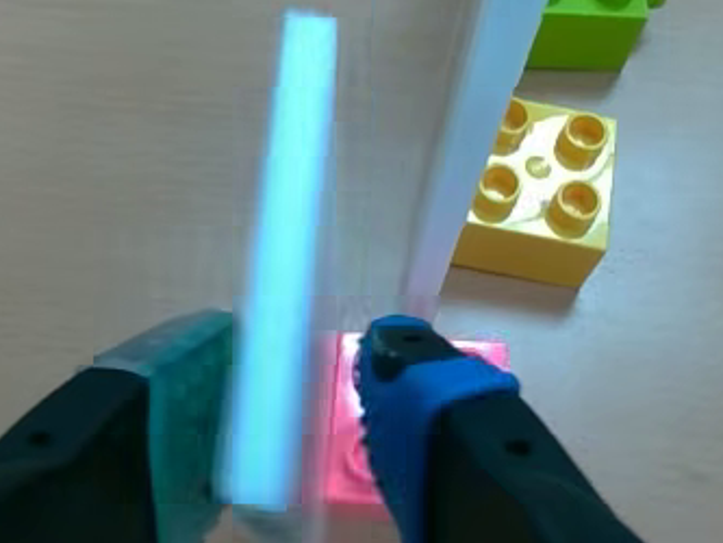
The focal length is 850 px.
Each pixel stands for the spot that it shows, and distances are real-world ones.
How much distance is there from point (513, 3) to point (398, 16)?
0.125m

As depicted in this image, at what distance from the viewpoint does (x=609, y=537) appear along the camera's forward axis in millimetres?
70

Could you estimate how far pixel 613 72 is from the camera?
0.212 meters

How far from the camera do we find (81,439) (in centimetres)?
8.8

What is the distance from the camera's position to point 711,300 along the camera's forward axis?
0.187 m

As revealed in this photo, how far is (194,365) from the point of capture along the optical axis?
0.111m

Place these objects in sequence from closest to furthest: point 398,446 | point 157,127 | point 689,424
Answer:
point 398,446 < point 689,424 < point 157,127

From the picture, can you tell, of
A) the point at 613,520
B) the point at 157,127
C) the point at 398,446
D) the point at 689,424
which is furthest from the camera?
the point at 157,127

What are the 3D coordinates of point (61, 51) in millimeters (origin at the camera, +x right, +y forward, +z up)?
(-73, 212, 54)

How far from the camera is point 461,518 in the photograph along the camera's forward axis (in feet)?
0.300

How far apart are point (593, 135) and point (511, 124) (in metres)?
0.018

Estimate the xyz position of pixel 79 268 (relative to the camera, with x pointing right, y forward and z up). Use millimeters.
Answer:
(-62, 188, 1)

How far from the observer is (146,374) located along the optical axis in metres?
0.102

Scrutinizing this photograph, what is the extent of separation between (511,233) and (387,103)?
5.5cm

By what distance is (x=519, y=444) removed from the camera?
0.088 meters

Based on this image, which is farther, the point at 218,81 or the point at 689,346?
the point at 218,81

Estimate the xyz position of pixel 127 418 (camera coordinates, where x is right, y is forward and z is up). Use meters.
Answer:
(-0.026, 0.095, -0.017)

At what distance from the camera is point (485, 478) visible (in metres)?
0.082

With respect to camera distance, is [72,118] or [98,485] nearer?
[98,485]

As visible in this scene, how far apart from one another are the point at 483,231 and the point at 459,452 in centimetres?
8.7

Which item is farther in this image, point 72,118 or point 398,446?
point 72,118

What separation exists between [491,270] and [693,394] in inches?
2.00

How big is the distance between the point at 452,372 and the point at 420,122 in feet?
0.380
